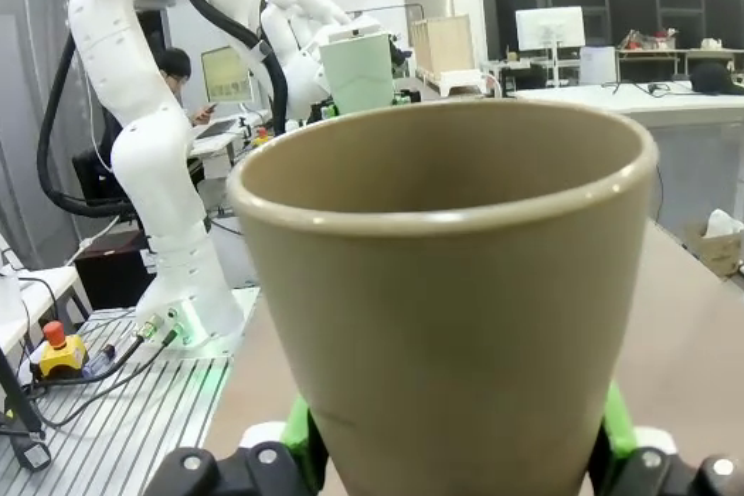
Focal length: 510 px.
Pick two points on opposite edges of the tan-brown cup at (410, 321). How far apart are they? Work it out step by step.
Real size: about 5.9 cm
Endpoints: (274, 319), (624, 325)
Apparent size = sqrt((624 - 274)^2 + (325 - 319)^2) = 350 px
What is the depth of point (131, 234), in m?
2.214
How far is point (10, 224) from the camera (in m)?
2.909
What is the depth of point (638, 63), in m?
5.977
